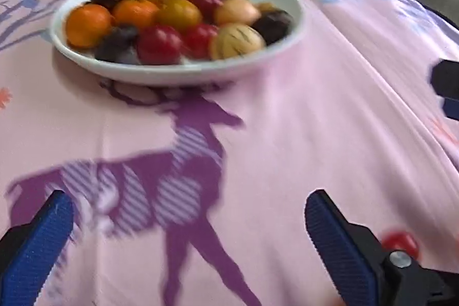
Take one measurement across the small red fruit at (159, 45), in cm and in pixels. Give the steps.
Real span ~ 3.6 cm
Opposite edges: (136, 45), (183, 45)
Span in the image = 183 - 136 = 47 px
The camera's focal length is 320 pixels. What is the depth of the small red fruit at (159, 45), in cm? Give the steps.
Depth = focal length * real span / span in the image = 320 * 3.6 / 47 = 24.5 cm
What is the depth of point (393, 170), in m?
0.180
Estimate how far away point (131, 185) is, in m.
0.184
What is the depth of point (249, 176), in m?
0.187
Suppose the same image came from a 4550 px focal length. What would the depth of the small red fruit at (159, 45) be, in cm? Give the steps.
Depth = focal length * real span / span in the image = 4550 * 3.6 / 47 = 348.5 cm
